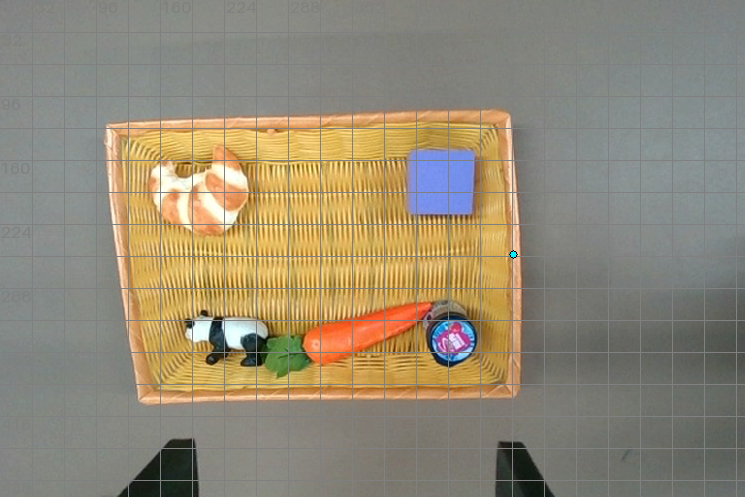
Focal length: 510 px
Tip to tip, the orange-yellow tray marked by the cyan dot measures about 0.397 metres.
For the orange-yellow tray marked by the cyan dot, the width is 0.277 metres.
